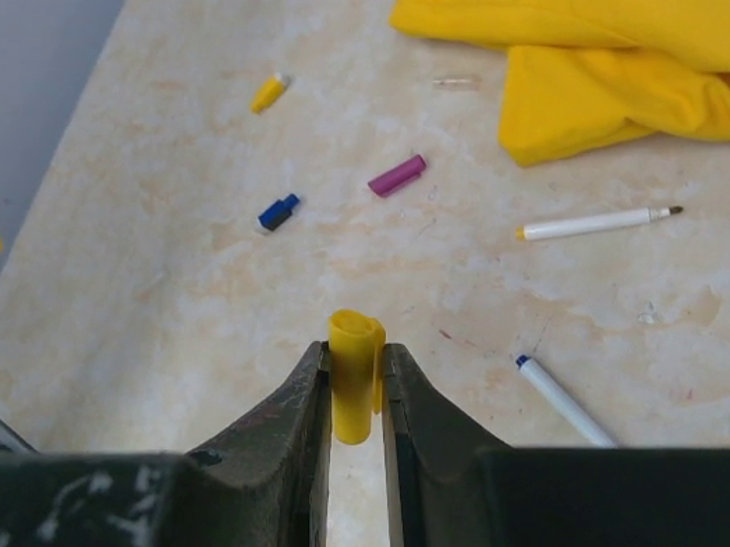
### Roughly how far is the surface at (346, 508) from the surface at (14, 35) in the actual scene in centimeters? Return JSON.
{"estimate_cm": 65.2}

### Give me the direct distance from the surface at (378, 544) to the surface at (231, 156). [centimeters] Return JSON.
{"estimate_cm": 33.5}

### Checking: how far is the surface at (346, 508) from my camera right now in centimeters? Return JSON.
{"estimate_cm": 33.2}

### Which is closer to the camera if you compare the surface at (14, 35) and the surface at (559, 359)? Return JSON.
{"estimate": "surface at (559, 359)"}

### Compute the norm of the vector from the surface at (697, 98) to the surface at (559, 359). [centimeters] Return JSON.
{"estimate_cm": 14.9}

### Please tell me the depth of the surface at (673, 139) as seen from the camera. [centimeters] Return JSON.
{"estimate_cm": 30.0}

